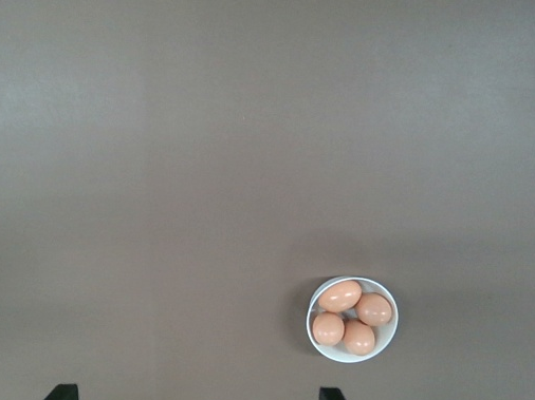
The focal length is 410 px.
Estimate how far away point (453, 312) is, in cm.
57.5
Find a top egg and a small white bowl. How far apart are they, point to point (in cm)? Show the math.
Top egg: at (343, 297), depth ≈ 52.6 cm
Small white bowl: at (337, 353), depth ≈ 54.1 cm
Difference across the image ≈ 7.6 cm
Depth difference = 54.1 - 52.6 = 1.5 cm
Straight-line distance = √(difference across the image² + depth difference²) = √(7.6² + 1.5²) = 7.7 cm
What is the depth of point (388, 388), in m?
0.60
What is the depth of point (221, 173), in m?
0.53
